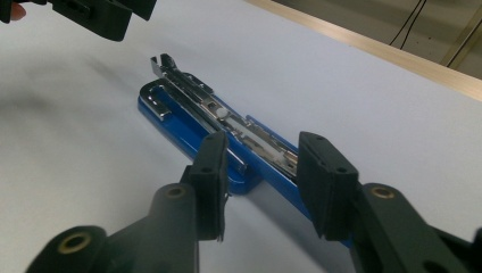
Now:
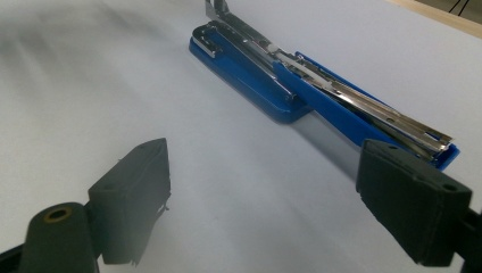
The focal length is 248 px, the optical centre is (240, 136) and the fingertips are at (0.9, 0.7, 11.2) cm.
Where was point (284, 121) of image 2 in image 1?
[239, 192]
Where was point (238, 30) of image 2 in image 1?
[186, 90]
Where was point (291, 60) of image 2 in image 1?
[241, 127]
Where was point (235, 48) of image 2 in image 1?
[184, 110]
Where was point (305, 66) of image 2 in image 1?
[255, 133]
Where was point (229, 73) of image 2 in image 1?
[178, 138]
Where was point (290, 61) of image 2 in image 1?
[240, 128]
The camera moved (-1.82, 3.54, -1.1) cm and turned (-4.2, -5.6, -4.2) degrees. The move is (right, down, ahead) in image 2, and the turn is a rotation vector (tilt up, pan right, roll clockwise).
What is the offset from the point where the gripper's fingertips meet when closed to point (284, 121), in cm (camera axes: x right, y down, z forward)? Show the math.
Match in image 1: (239, 192)
Lens distortion: small
Without the rotation = (239, 192) rotated by (4.2, 5.6, 4.2) degrees = (260, 174)
Parallax in y = 174 - 121 = 53 px
Pixels from centre = 174 - 136 = 38 px
Depth = (focal length · move down - pixels from centre · move ahead) / parallax = (248 · 3.54 - 38 · (-1.1)) / 53 = (877.92 - (-41.8)) / 53 = 919.72 / 53 = 17.4 cm
Right of the camera = (x - centre x) · depth / focal length = (284 - 240) · 17.4 / 248 = 3.1 cm
Down from the camera = (y - centre y) · depth / focal length = (121 - 136) · 17.4 / 248 = -1.1 cm
Offset = (right, down, depth) - fingertips = (3.1, -1.1, 17.4) - (0.9, 0.7, 11.2) = (2.2, -1.8, 6.2) cm
Between the fingers? no
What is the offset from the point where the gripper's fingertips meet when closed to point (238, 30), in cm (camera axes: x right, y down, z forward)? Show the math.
Match in image 1: (186, 90)
Lens distortion: small
Without the rotation = (186, 90) rotated by (4.2, 5.6, 4.2) degrees = (214, 69)
Parallax in y = 69 - 30 = 39 px
Pixels from centre = 69 - 136 = -67 px
Depth = (focal length · move down - pixels from centre · move ahead) / parallax = (248 · 3.54 - (-67) · (-1.1)) / 39 = (877.92 - 73.7) / 39 = 804.22 / 39 = 20.6 cm
Right of the camera = (x - centre x) · depth / focal length = (238 - 240) · 20.6 / 248 = -0.2 cm
Down from the camera = (y - centre y) · depth / focal length = (30 - 136) · 20.6 / 248 = -8.8 cm
Offset = (right, down, depth) - fingertips = (-0.2, -8.8, 20.6) - (0.9, 0.7, 11.2) = (-1.1, -9.5, 9.4) cm
Between the fingers? no
